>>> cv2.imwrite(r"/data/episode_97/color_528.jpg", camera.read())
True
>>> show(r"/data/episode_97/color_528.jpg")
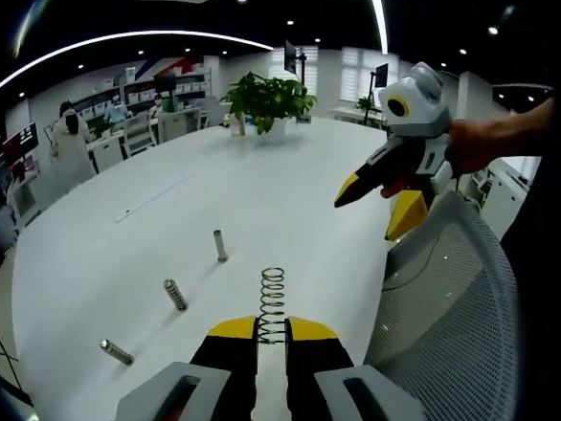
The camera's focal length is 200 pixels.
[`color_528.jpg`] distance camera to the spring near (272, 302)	9.9in
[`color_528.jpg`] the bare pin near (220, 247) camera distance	11.6in
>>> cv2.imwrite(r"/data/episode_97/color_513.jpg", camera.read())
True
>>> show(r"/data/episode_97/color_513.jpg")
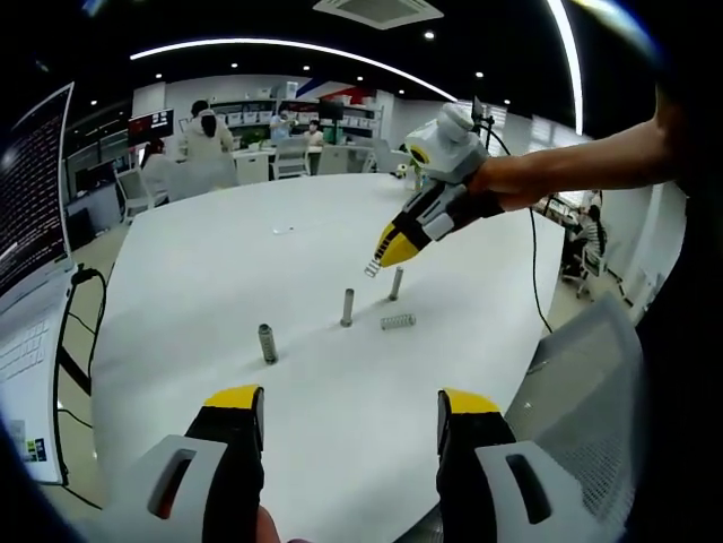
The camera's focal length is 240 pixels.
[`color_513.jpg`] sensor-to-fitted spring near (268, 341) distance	9.6in
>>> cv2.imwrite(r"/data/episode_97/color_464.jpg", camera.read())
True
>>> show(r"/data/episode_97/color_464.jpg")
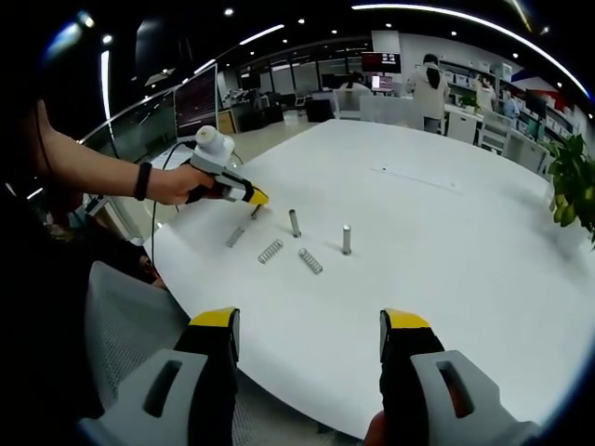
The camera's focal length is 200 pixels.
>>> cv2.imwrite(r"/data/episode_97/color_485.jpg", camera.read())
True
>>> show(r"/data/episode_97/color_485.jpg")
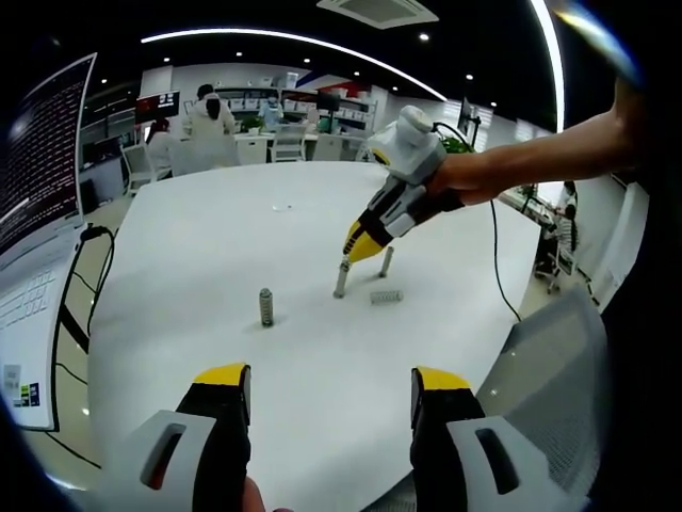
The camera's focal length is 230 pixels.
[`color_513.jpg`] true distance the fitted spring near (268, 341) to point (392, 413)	6.2in
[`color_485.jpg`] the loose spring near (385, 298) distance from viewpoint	13.6in
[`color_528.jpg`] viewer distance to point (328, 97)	188.8in
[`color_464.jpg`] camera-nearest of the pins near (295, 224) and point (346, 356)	point (346, 356)
